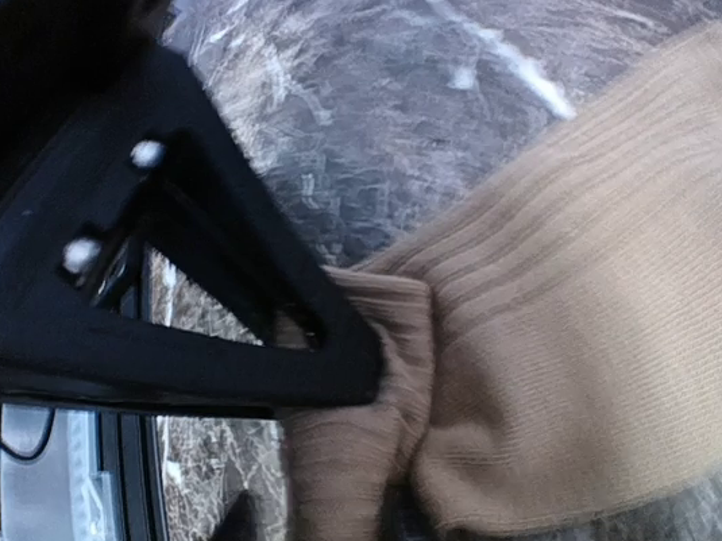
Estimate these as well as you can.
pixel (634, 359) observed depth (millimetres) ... 74
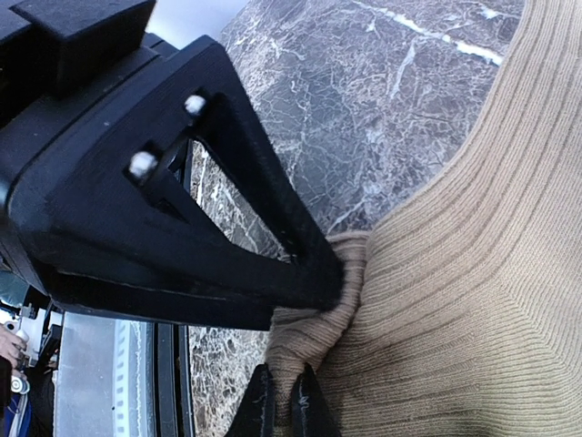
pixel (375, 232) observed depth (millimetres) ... 104
